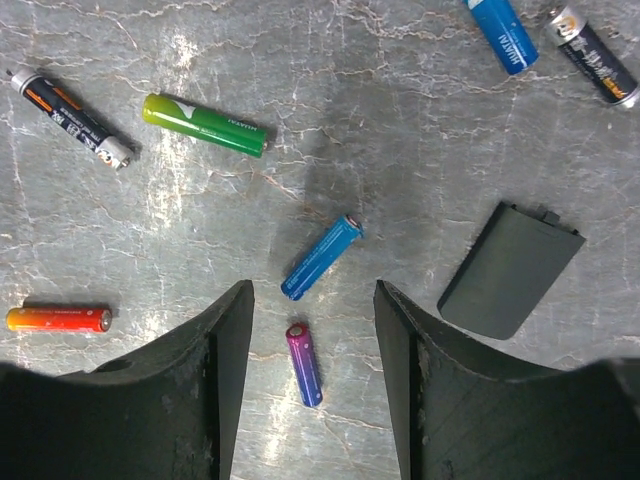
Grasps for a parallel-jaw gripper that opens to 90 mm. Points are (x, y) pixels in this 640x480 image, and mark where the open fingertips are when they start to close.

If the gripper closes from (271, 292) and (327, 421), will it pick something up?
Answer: Yes

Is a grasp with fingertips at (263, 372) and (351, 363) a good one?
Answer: Yes

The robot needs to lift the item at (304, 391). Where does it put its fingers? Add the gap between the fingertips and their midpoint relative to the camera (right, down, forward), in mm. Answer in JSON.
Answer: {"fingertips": [[272, 366], [340, 357]], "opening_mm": 33, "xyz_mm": [-6, 58, 187]}

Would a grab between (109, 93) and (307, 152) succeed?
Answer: Yes

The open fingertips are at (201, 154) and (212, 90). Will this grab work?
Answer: Yes

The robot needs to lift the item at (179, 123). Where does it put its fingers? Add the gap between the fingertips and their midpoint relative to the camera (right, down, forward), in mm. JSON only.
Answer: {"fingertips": [[201, 166], [219, 78]], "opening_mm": 33, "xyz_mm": [-39, -42, 141]}

